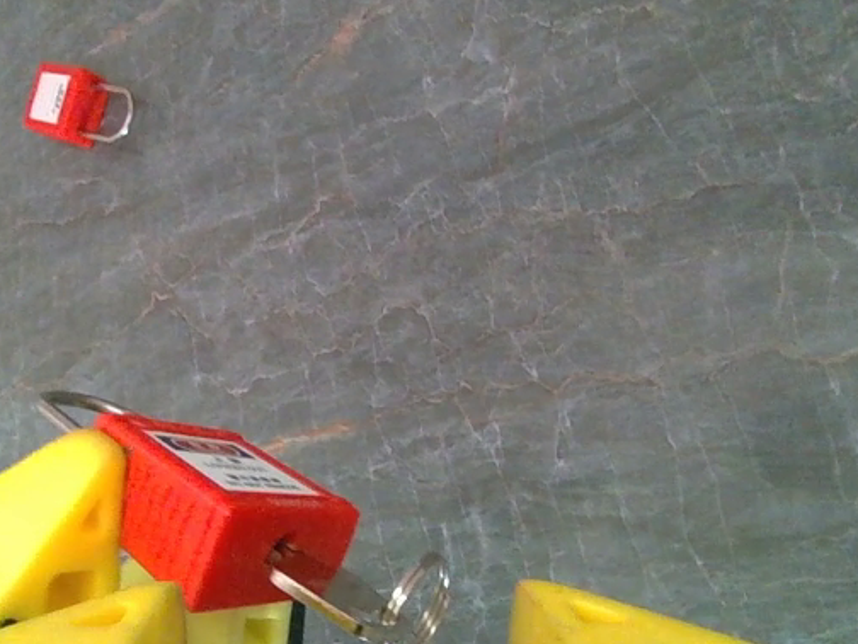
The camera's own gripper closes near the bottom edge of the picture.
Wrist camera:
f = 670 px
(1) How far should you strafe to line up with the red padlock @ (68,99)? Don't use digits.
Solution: Six inches to the left.
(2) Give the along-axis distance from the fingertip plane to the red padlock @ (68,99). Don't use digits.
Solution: Thirteen inches.
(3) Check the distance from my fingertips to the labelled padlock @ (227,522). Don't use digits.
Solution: One inch.
